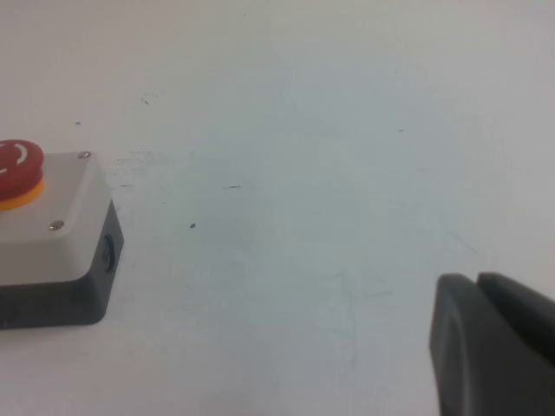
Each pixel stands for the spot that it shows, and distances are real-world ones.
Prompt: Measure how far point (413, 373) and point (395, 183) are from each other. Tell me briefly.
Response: About 153 mm.

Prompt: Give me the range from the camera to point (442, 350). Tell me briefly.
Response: About 105 mm.

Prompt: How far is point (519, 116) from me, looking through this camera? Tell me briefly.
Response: 427 mm or so.

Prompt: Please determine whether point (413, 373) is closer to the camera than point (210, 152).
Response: yes

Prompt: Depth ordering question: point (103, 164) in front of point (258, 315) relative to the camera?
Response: no

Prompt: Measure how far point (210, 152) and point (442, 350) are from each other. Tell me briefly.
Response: 327 mm

